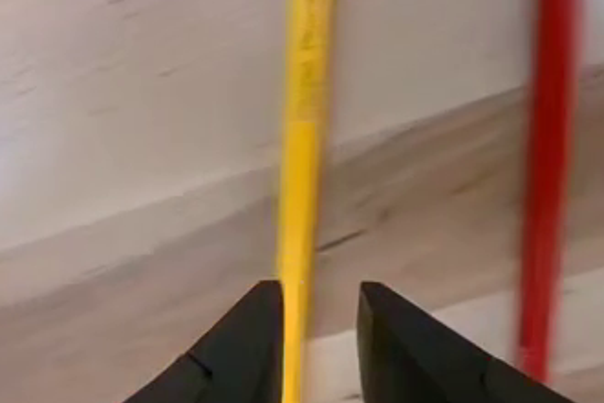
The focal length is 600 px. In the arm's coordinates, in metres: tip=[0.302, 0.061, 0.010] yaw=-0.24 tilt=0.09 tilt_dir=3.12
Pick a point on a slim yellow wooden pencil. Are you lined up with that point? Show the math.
Slim yellow wooden pencil: pixel (308, 112)
Where the gripper would land: (330, 255)
Gap right in the image ≈ -0.006 m
Gap up in the image ≈ 0.032 m
Image right, in the arm's axes = (cos(yaw), sin(yaw)) = (cos(-0.24), sin(-0.24)) = (0.971, -0.238)
Image up, in the arm's axes = (-sin(yaw), cos(yaw)) = (0.238, 0.971)
Move = gap right · image right + gap up · image up = -0.006 · (0.971, -0.238) + 0.032 · (0.238, 0.971) = (0.002, 0.033) m
Target = tip + move = (0.302, 0.061) + (0.002, 0.033) = (0.304, 0.094) m
Distance to move = √(0.002² + 0.033²) = 0.033 m
Lined up (within 0.02 m)? 0.033 ≥ 0.02, so no
